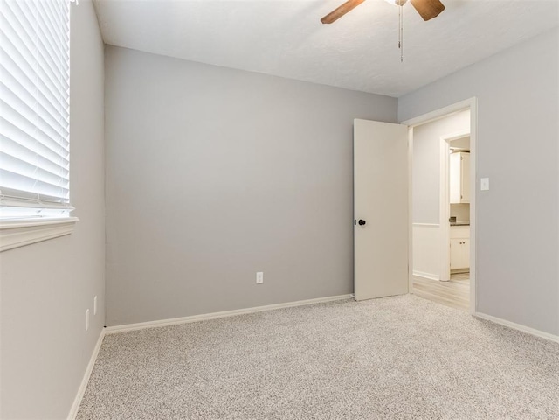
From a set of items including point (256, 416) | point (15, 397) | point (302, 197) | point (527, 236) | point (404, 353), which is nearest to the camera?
point (15, 397)

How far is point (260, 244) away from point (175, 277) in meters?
0.85

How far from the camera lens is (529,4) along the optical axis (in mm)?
2164

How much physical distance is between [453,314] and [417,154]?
272 centimetres

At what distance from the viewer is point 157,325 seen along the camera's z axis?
2.77m

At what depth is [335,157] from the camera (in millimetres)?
3578

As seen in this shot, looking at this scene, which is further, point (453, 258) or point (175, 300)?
point (453, 258)

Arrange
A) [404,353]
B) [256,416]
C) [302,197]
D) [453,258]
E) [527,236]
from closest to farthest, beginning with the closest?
1. [256,416]
2. [404,353]
3. [527,236]
4. [302,197]
5. [453,258]

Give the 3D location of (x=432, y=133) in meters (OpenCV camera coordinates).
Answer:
(2.26, -1.13, 4.73)

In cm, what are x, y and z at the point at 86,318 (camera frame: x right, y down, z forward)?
(-113, 63, 187)

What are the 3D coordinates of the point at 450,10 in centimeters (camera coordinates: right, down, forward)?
(119, -138, 223)

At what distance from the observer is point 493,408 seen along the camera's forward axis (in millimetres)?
1597

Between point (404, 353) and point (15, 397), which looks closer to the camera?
point (15, 397)

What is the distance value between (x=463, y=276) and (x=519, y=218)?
2507mm

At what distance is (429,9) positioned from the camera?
74.4 inches

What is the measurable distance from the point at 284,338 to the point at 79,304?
56.4 inches

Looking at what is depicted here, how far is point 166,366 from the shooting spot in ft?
6.65

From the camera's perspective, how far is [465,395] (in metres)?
1.71

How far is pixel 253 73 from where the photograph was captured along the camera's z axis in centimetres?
318

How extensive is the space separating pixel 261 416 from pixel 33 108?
1.58 m

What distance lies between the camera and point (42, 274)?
3.72 feet

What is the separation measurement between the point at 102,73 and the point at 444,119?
13.9 feet

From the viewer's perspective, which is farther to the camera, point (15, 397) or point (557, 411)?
point (557, 411)
